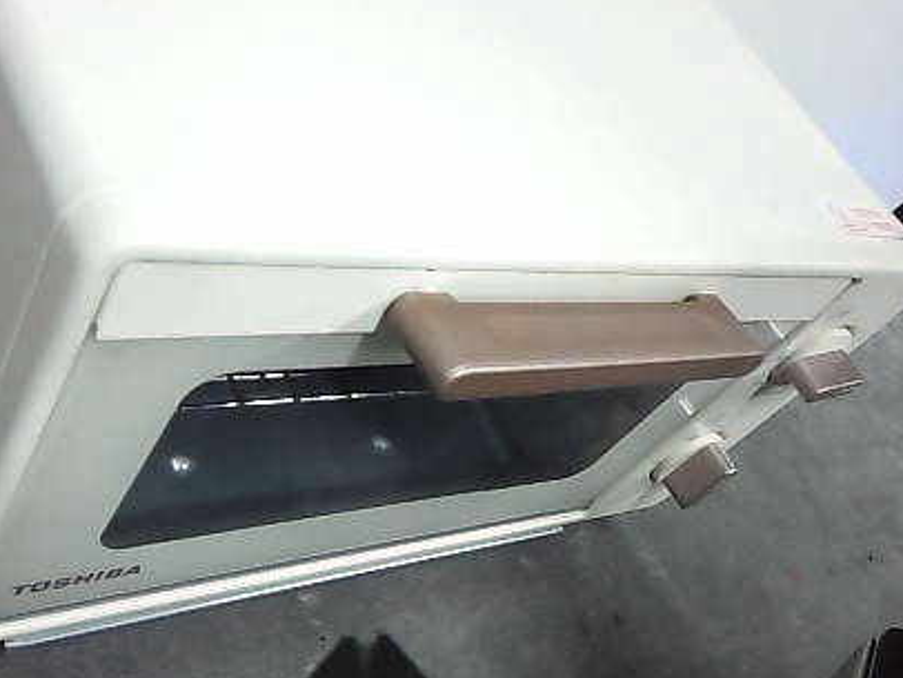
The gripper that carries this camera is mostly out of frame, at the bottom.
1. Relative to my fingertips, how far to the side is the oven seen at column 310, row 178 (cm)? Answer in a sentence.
The side-to-side move that centers the gripper on the oven seen at column 310, row 178 is 1.4 cm to the left.
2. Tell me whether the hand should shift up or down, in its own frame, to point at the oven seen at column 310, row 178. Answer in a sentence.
For pointing at the oven seen at column 310, row 178, the required vertical shift in the tool frame is up.
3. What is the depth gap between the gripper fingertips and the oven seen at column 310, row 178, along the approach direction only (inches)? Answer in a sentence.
The approach-axis offset between the TCP and the oven seen at column 310, row 178 is 5.2 in.
